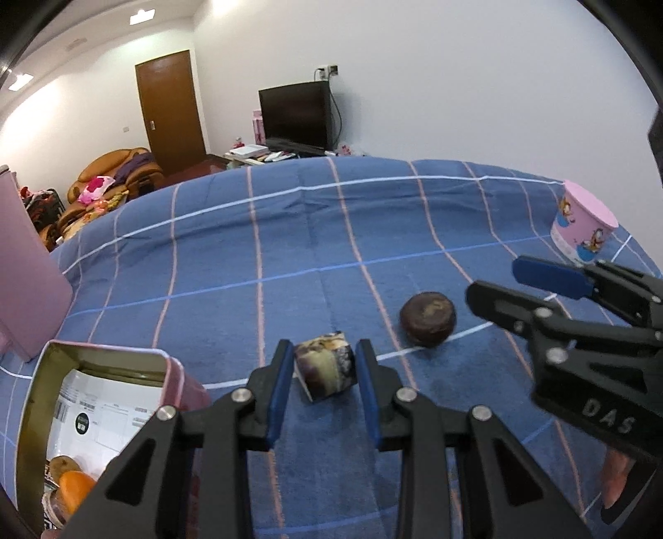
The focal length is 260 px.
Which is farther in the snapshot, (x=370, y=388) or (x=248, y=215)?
(x=248, y=215)

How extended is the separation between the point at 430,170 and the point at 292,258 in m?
0.19

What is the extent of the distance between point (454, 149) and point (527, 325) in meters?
1.13

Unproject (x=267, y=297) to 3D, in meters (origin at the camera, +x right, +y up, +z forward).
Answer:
(-0.045, -0.011, 0.195)

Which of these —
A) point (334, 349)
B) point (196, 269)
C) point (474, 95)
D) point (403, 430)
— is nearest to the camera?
point (403, 430)

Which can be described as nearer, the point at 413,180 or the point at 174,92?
the point at 413,180

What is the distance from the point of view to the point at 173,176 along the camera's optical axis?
10.486ft

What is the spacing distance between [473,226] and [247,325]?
25.8cm

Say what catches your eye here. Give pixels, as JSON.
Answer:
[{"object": "tin", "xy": [104, 359]}]

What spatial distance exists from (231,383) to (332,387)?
0.220 ft

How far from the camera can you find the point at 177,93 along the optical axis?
8.435ft

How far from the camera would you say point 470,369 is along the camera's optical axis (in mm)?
140

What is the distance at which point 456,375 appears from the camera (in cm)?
13.8

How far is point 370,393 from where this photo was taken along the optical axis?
0.267ft

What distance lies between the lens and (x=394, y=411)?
0.241 feet

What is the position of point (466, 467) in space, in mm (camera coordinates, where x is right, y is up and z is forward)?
(43, -55, 52)

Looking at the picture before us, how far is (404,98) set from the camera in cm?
93.0

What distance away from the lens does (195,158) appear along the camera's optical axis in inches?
134.99
